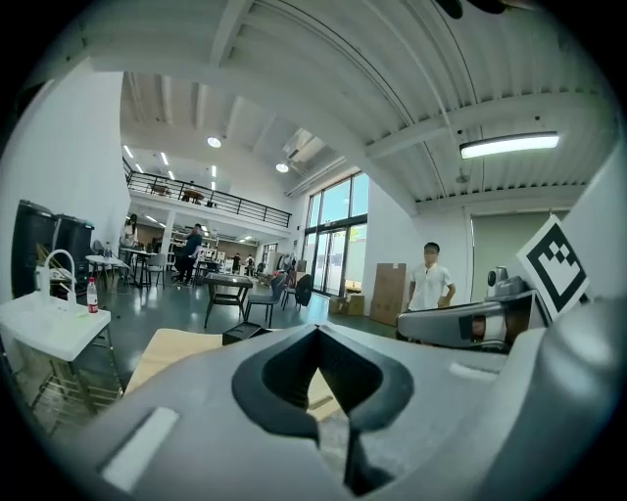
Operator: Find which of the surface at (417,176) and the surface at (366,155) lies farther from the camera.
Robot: the surface at (417,176)
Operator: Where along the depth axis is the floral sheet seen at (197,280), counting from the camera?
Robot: I don't see a floral sheet.
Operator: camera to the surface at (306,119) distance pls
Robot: 1.1 meters
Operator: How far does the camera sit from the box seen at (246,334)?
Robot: 0.8 meters
